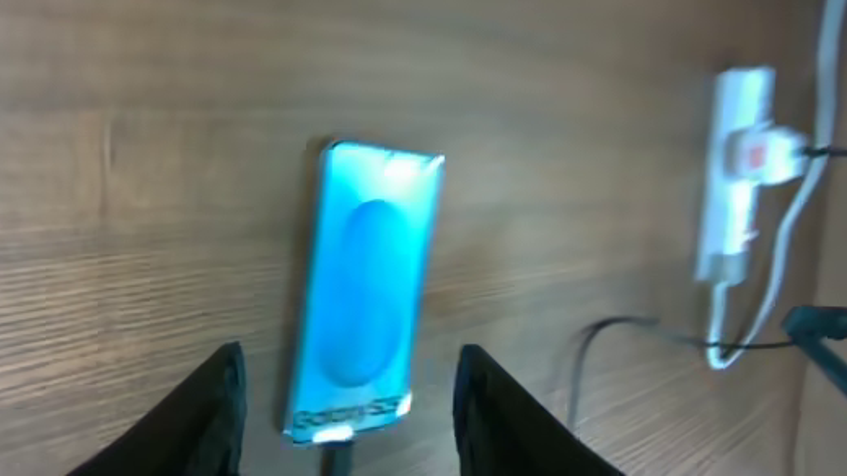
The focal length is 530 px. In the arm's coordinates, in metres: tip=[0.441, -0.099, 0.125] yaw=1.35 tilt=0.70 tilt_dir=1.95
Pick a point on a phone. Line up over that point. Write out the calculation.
Phone: pixel (381, 181)
Spot straight below the gripper: (157, 243)
Error right in the picture ≈ 0.104 m
Error up in the picture ≈ 0.021 m
Picture right, in the arm's axes = (cos(yaw), sin(yaw)) = (cos(1.35), sin(1.35)) = (0.219, 0.976)
Picture up, in the arm's axes = (-sin(yaw), cos(yaw)) = (-0.976, 0.219)
Move = error right * picture right + error up * picture up = 0.104 * (0.219, 0.976) + 0.021 * (-0.976, 0.219) = (0.002, 0.106) m
New position = tip + move = (0.441, -0.099) + (0.002, 0.106) = (0.443, 0.007) m
Distance to move = sqrt(0.002^2 + 0.106^2) = 0.106 m
Lined up before moving (within 0.02 m)? 0.106 >= 0.02, so no
